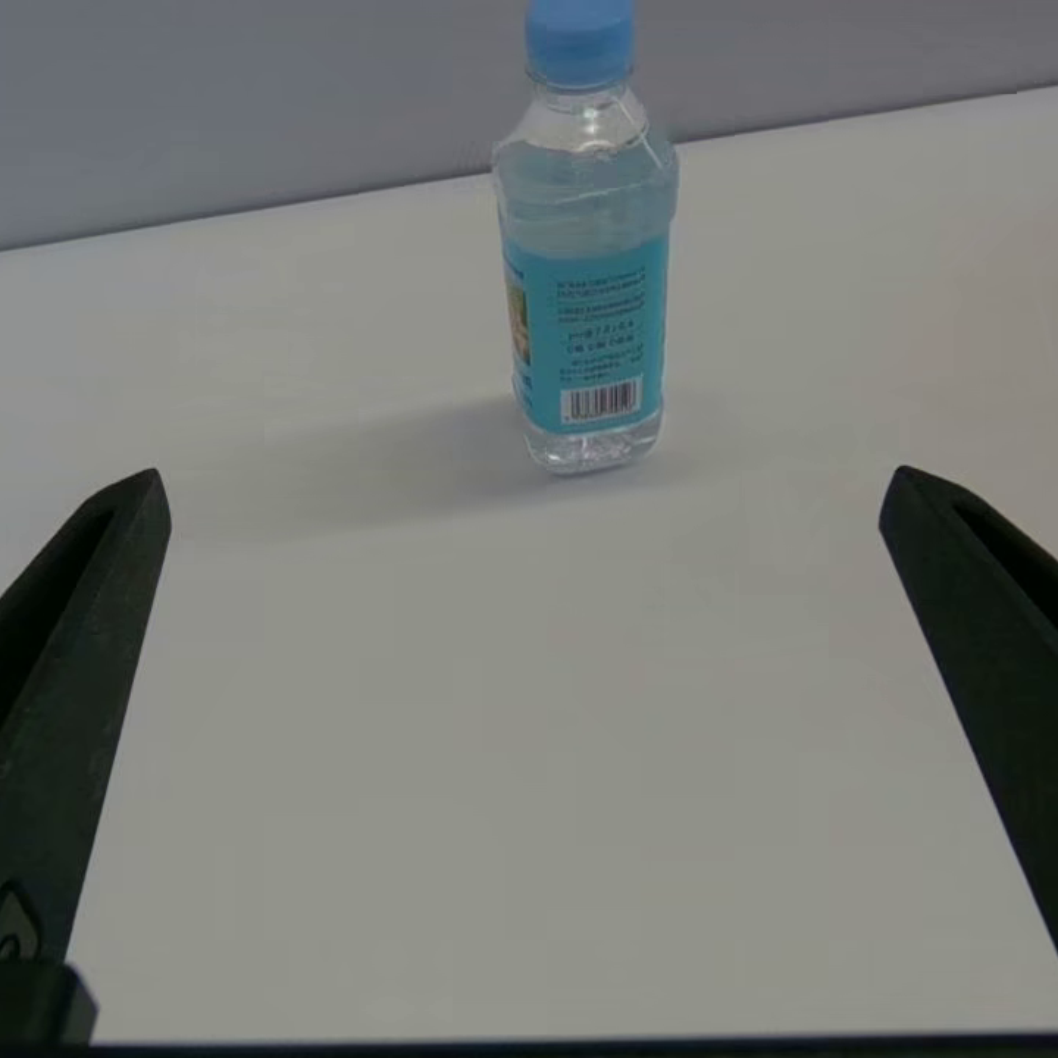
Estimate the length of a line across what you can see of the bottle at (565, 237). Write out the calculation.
Real size ≈ 5.5 cm
Opposite edges: (501, 237), (667, 237)
Apparent size = 667 - 501 = 166 px
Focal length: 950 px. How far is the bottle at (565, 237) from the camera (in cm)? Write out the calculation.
Depth = focal length · real size / apparent size = 950 · 5.5 / 166 = 31.5 cm
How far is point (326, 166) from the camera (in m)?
0.54
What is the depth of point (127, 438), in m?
0.43
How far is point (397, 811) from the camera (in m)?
0.31
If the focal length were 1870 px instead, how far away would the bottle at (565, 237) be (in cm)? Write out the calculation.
Depth = focal length · real size / apparent size = 1870 · 5.5 / 166 = 62.0 cm
